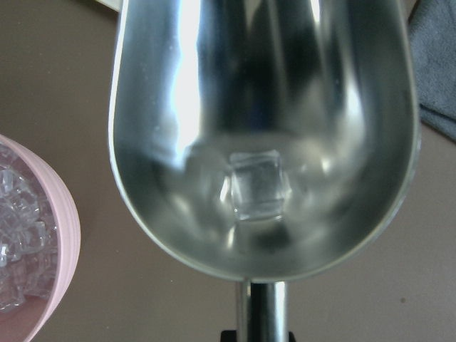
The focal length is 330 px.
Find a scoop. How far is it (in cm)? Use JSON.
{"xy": [265, 131], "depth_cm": 15.7}
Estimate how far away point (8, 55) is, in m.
0.349
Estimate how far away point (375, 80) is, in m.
0.156
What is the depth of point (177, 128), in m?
0.153
